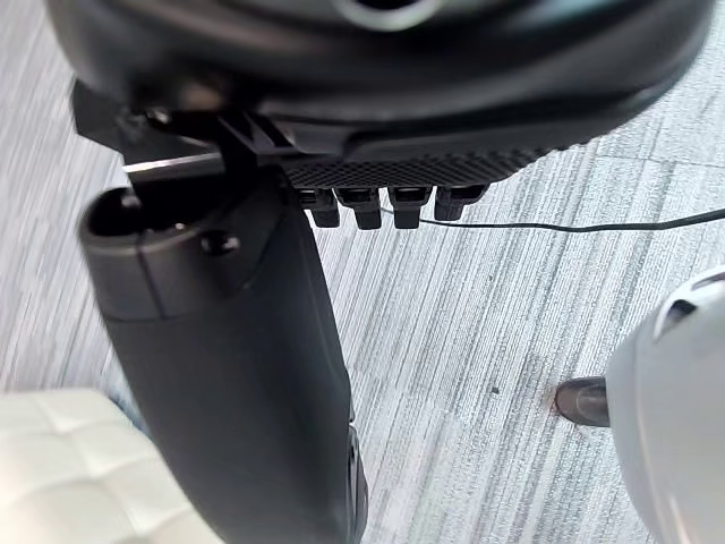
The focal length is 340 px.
How far away does the surface at (67,256) sit from the point where this was shot?
A: 61.4 cm
B: 134.0 cm
B
distance from camera to the surface at (127,461)?
A: 76.1 cm
B: 37.0 cm
A
Which one is closer to the lens, the surface at (467,458) or the surface at (77,160), in this image?
A: the surface at (77,160)
B: the surface at (467,458)
B
How far from the camera would you say the surface at (528,326) is?
A: 59.1 cm
B: 83.7 cm
A
What's the camera depth reading for the surface at (595,260)?
A: 56.4 cm
B: 27.1 cm
A
Report the depth value at the surface at (570,300).
A: 38.5 cm
B: 84.9 cm
C: 57.1 cm
C
